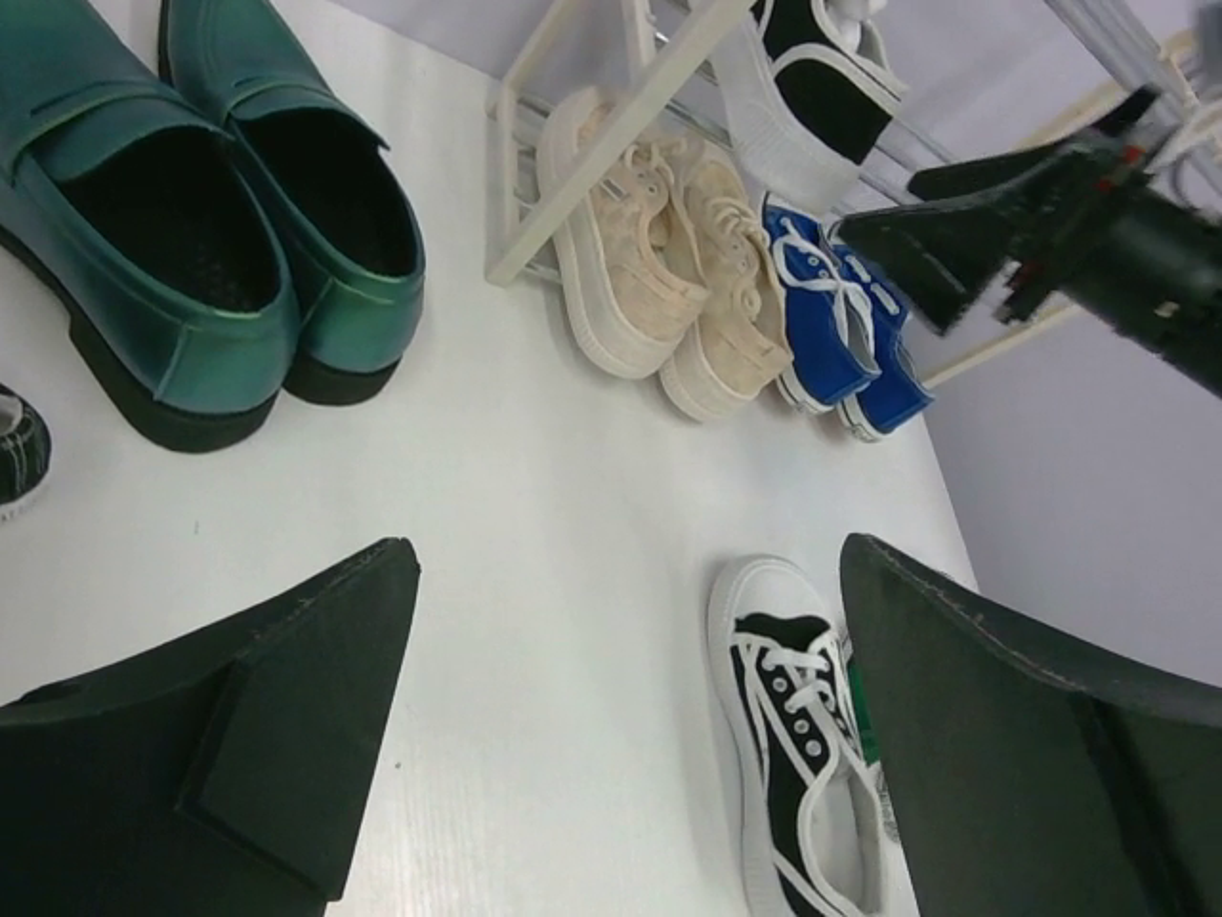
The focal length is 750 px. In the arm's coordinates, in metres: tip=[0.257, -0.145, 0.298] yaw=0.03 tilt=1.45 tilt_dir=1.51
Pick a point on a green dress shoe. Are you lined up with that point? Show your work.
Green dress shoe: at (128, 211)
Spot straight below the gripper: (264, 756)
Gap right in the picture ≈ -0.131 m
Gap up in the picture ≈ 0.212 m
Picture right, in the arm's axes = (cos(yaw), sin(yaw)) = (cos(0.03), sin(0.03)) = (1.000, 0.030)
Picture up, in the arm's axes = (-sin(yaw), cos(yaw)) = (-0.030, 1.000)
Move = gap right × picture right + gap up × picture up = -0.131 × (1.000, 0.030) + 0.212 × (-0.030, 1.000) = (-0.137, 0.208) m
New position = tip + move = (0.257, -0.145) + (-0.137, 0.208) = (0.120, 0.063) m
Length of the move = √((-0.137)² + 0.208²) = 0.249 m
Lined up (within 0.02 m)? 0.249 ≥ 0.02, so no
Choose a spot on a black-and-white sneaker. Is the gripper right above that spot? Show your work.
Black-and-white sneaker: at (812, 94)
Spot straight below the gripper: (264, 756)
Gap right in the picture ≈ 0.142 m
Gap up in the picture ≈ 0.317 m
Picture right, in the arm's axes = (cos(yaw), sin(yaw)) = (cos(0.03), sin(0.03)) = (1.000, 0.030)
Picture up, in the arm's axes = (-sin(yaw), cos(yaw)) = (-0.030, 1.000)
Move = gap right × picture right + gap up × picture up = 0.142 × (1.000, 0.030) + 0.317 × (-0.030, 1.000) = (0.132, 0.321) m
New position = tip + move = (0.257, -0.145) + (0.132, 0.321) = (0.389, 0.176) m
Length of the move = √(0.132² + 0.321²) = 0.347 m
Lined up (within 0.02 m)? 0.347 ≥ 0.02, so no
